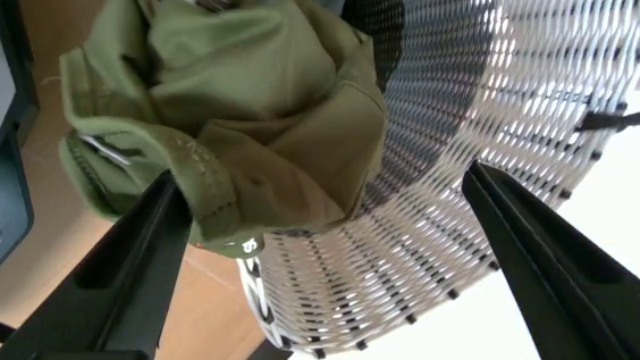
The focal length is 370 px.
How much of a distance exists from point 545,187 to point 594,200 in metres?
0.36

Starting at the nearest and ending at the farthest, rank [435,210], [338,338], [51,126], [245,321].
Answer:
[338,338]
[435,210]
[51,126]
[245,321]

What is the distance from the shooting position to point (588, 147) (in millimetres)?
300

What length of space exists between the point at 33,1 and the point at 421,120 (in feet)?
1.65

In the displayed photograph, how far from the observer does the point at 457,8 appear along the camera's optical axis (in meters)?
0.42

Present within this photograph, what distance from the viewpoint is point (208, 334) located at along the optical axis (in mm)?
735

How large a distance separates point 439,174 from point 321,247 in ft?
0.48

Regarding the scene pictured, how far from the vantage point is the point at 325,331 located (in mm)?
289

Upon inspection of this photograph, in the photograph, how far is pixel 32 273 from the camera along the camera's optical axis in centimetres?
54.8

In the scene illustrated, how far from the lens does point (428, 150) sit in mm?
426

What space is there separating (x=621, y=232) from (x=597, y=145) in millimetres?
345

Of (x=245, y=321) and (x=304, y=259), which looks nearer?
(x=304, y=259)

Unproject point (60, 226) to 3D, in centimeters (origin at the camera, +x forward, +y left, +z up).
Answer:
(54.9, 39.9, -7.2)

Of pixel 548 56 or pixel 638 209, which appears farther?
pixel 638 209

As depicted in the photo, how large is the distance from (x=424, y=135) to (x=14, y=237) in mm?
484

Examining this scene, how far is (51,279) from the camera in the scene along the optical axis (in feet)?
1.86

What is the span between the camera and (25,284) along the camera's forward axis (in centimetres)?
55.0

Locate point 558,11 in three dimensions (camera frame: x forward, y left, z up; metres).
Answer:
(0.338, -0.212, 0.149)

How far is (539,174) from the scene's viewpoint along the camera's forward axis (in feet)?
1.06

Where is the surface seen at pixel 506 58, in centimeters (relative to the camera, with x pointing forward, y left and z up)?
(37.6, -18.5, 12.0)

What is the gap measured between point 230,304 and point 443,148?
53.3 centimetres

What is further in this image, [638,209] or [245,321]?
[245,321]

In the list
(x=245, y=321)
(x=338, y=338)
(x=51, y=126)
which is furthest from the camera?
(x=245, y=321)
